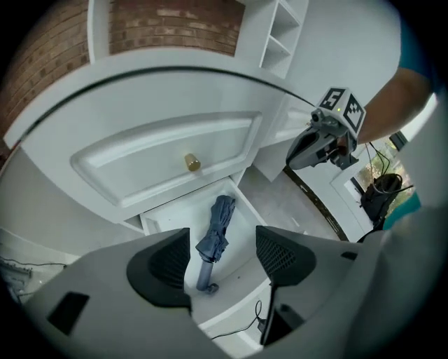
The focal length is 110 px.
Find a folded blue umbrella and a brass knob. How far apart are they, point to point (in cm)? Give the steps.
Folded blue umbrella: at (215, 235), depth ≈ 28.9 cm
Brass knob: at (192, 163), depth ≈ 15.0 cm
Difference across the image ≈ 18.9 cm
Depth difference = 28.9 − 15.0 = 13.9 cm
Total distance = √(difference across the image² + depth difference²) = √(18.9² + 13.9²) = 23.5 cm
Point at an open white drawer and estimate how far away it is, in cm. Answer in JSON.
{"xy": [246, 242], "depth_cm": 36.1}
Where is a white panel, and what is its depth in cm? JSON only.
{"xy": [141, 158], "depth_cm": 11.4}
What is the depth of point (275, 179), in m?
1.029
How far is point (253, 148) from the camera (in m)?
0.258
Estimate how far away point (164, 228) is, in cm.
33.6
